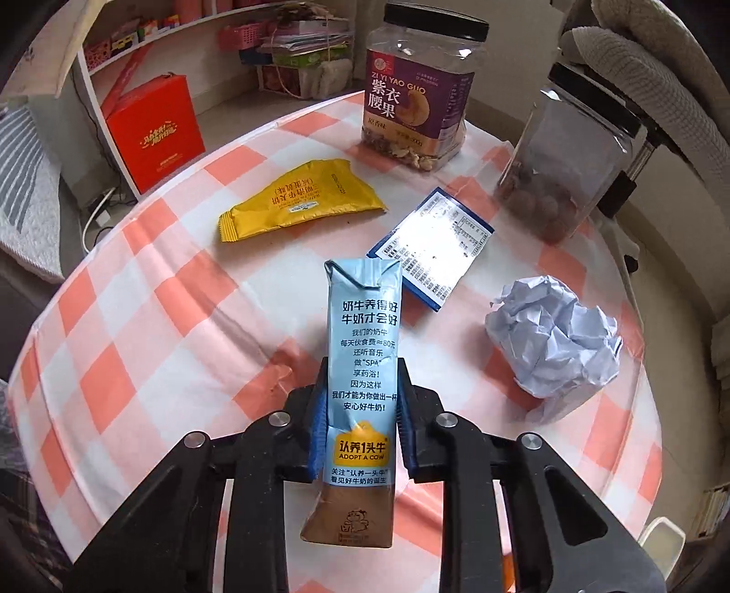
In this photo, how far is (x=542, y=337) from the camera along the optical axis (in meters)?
0.146

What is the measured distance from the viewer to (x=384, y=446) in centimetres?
9.0

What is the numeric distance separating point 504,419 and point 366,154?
27.0cm

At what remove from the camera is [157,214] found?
0.711 ft

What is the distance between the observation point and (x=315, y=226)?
21.5 cm

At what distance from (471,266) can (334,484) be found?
0.177 metres

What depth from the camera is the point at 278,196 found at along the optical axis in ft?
0.710

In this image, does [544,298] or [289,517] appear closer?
[289,517]

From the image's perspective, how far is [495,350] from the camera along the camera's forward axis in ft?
0.576

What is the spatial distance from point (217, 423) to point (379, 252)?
0.146 m

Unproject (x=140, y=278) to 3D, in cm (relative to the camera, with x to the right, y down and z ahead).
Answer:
(-19.0, -1.6, 18.2)

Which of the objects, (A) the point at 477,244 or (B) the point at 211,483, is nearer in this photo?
(B) the point at 211,483

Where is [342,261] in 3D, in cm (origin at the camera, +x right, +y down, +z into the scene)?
(-0.9, -1.4, 10.7)

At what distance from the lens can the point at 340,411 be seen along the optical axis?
0.093 meters

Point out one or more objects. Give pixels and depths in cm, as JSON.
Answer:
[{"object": "purple-labelled nut jar", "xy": [419, 93], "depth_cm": 18.8}, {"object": "pale blue milk carton", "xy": [361, 388], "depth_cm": 9.5}, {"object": "yellow snack wrapper", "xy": [301, 200], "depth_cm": 21.8}, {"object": "small blue-edged packet", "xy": [433, 248], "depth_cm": 18.2}]

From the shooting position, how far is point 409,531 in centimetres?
11.8

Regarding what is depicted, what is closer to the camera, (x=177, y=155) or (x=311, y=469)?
(x=311, y=469)

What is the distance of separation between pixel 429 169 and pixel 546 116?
0.132m
